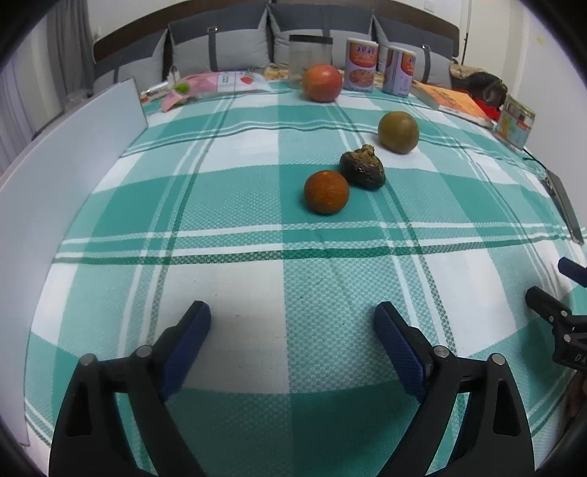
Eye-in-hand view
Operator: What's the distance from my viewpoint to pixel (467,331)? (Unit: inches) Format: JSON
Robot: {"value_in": 3.9}
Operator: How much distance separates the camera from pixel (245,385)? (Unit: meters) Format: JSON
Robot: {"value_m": 0.092}
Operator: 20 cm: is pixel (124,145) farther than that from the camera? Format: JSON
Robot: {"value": true}
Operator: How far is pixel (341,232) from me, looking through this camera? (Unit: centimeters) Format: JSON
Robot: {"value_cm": 14.8}
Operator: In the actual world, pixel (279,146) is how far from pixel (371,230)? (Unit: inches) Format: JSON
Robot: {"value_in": 5.2}
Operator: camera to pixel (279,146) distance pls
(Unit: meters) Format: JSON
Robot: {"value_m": 0.218}
